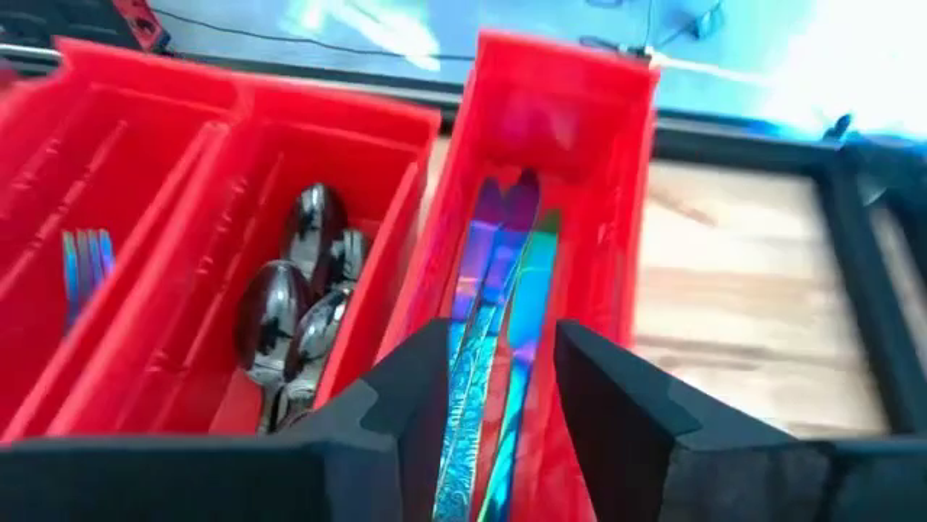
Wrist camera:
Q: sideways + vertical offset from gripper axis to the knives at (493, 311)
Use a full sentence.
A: To line the gripper up with the knives at (493, 311) in its own frame, it should move 0.9 cm to the right and 7.9 cm down.
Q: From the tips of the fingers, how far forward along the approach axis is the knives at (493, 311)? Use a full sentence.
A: Ignoring sideways offset, the knives at (493, 311) is ahead of the fingertips along the tool axis by 16.9 cm.
